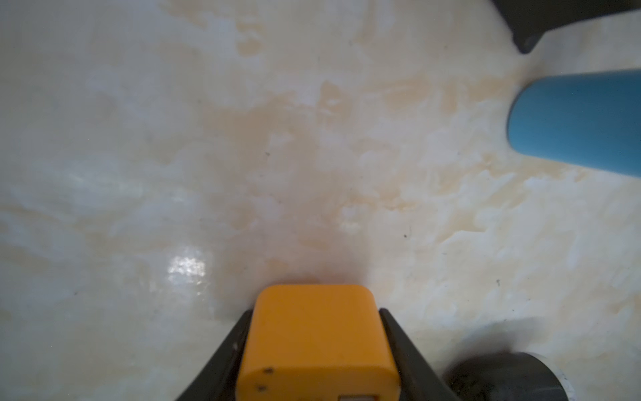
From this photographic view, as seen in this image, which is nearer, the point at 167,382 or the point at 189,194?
the point at 189,194

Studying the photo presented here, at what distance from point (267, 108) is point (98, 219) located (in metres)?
0.062

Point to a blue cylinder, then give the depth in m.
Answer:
(576, 121), 0.073 m

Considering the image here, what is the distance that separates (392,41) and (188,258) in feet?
0.326

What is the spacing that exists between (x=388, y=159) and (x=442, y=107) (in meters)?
0.027

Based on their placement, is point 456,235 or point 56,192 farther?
point 456,235

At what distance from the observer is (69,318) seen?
0.259ft

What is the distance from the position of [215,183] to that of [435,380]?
0.277 feet

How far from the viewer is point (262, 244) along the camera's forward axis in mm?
87

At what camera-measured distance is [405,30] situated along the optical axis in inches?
2.87

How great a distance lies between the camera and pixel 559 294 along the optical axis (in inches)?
5.75

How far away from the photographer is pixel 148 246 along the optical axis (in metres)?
0.077

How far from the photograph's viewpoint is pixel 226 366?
6.6cm

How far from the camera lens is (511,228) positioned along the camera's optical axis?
4.54 inches

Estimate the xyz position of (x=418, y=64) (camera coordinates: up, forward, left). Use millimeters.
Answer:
(42, 78, -35)

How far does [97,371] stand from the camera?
0.088 m

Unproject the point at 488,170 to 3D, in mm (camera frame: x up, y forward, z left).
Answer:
(10, 99, -76)

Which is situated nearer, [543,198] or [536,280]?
[543,198]
